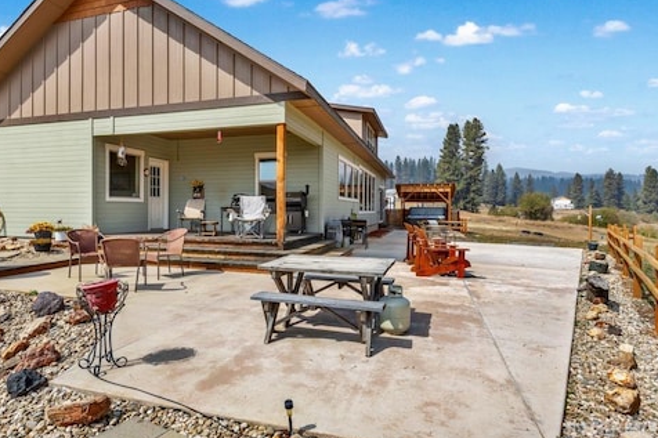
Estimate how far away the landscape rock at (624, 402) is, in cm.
267.6
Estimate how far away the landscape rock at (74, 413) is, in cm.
245.7
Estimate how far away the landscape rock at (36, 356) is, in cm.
344.1
